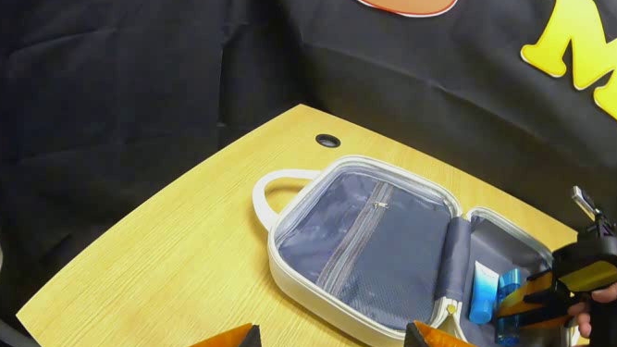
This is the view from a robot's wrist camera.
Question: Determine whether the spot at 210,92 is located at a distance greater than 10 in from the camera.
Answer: yes

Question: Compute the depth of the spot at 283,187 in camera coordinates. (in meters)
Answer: The distance from the camera to the spot at 283,187 is 0.43 m.

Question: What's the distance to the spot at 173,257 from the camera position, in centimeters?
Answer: Along the camera's viewing axis, the spot at 173,257 is 29 cm out.

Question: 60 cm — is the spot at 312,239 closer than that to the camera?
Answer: yes

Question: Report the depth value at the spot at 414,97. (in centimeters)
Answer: The spot at 414,97 is at a depth of 59 cm.

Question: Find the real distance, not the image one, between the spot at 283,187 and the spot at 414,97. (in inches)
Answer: As the crow flies, the spot at 283,187 to the spot at 414,97 is 15 in.

